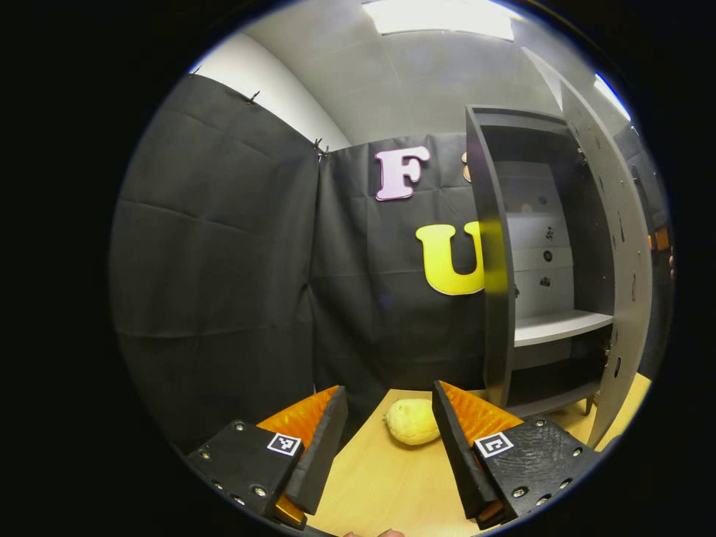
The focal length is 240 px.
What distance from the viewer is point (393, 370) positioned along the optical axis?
37.42 inches

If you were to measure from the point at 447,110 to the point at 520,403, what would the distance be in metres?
2.980

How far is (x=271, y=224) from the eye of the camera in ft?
3.412

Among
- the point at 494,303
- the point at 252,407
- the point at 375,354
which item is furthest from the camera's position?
the point at 375,354

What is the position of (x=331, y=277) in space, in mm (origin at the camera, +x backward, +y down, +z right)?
(-1138, 47, -129)

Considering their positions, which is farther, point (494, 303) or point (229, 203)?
point (229, 203)

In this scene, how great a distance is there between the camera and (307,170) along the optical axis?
130.3cm

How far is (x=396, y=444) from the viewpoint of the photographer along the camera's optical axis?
482mm

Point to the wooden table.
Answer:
[376,485]

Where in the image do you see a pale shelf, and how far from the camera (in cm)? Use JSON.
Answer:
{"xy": [559, 325], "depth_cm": 41.3}

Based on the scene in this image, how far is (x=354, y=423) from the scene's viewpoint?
3.355ft

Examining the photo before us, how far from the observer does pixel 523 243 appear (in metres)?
0.638

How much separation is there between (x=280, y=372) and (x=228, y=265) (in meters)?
0.566

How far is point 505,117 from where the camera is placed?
0.404 m

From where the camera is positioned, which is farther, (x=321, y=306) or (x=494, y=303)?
(x=321, y=306)

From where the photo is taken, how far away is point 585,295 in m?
0.508

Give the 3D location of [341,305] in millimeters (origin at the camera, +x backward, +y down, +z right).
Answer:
(-1089, 194, -80)

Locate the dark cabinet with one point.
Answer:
[492,246]

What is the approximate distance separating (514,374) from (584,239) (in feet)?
1.868

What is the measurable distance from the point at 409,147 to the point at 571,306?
1170 millimetres
